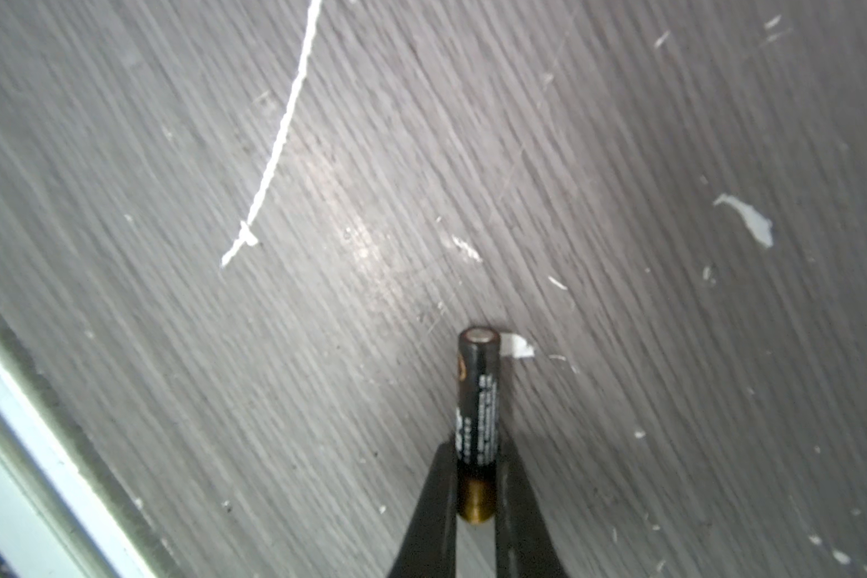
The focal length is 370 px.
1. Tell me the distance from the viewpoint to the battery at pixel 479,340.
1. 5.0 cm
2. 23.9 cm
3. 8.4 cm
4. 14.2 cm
3.
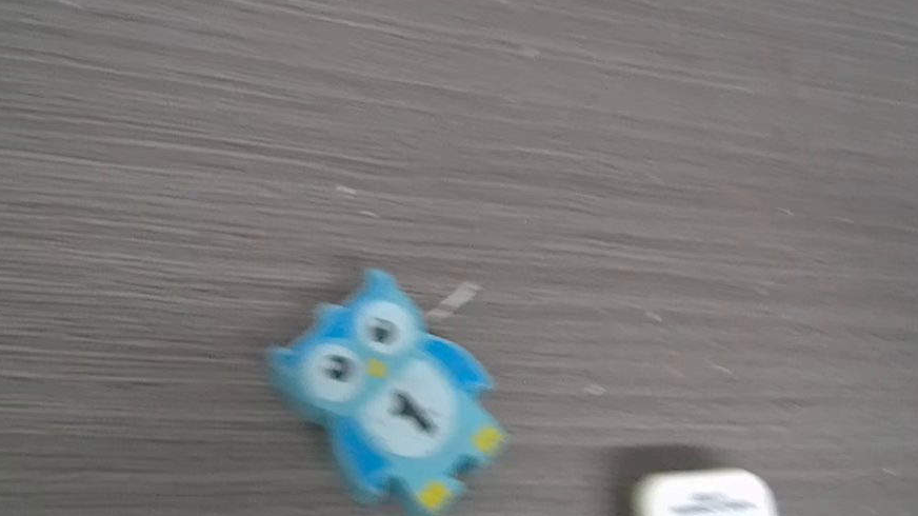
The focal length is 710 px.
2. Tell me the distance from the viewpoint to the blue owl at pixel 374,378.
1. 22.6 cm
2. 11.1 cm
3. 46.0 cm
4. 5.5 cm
1.
